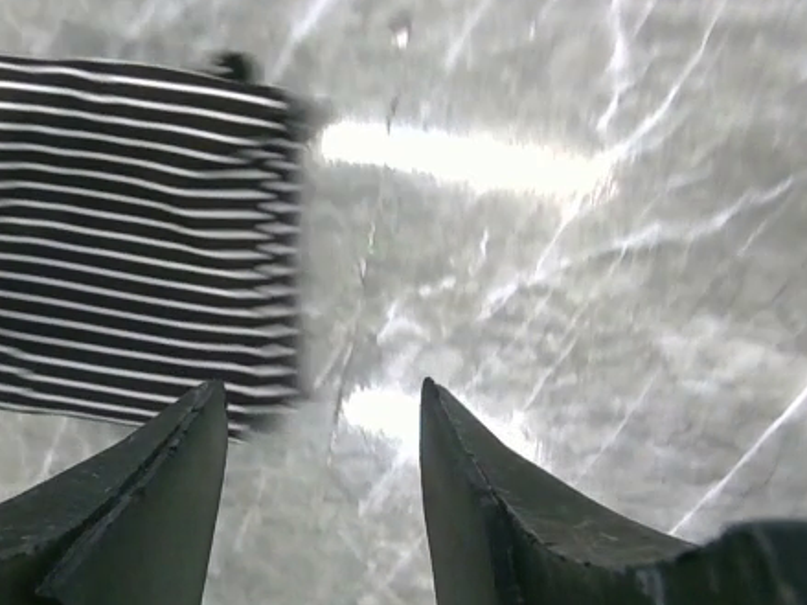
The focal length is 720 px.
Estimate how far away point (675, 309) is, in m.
0.272
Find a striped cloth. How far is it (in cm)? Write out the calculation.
Pixel: (96, 214)
Endpoints: (17, 409), (38, 60)
Size in the image = sqrt((38 - 17)^2 + (409 - 60)^2) = 350 px
Actual size: about 19.2 cm
Distance = focal length * actual size / size in the image = 720 * 19.2 / 350 = 39.5 cm
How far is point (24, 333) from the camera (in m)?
0.394
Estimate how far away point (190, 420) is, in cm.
12.0
